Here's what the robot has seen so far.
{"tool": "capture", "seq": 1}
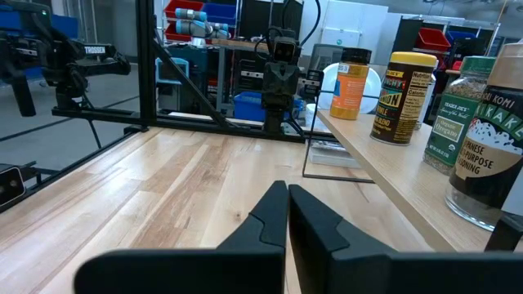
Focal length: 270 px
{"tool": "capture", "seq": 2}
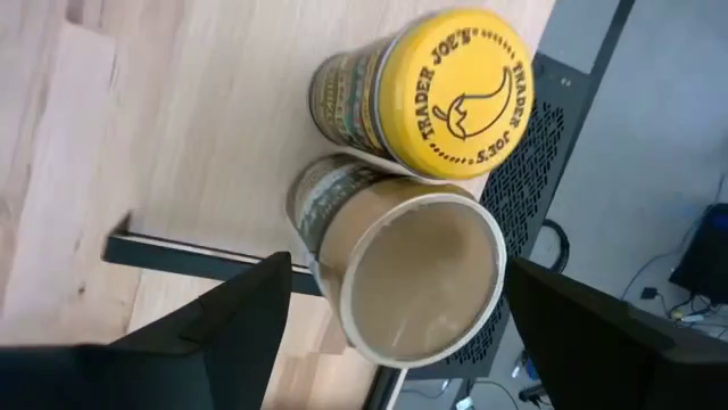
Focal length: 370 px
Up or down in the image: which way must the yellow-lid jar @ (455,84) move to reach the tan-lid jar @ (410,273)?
down
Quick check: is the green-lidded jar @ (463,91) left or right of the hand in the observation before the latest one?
right
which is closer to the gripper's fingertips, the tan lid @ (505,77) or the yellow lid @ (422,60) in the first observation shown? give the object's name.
the tan lid
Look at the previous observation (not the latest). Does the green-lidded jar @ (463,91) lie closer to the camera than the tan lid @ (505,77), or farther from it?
farther
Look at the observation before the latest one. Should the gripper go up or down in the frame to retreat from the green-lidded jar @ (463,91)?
down
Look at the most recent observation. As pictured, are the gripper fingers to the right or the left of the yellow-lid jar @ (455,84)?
left
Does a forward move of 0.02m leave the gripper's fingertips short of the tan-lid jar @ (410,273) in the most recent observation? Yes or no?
no
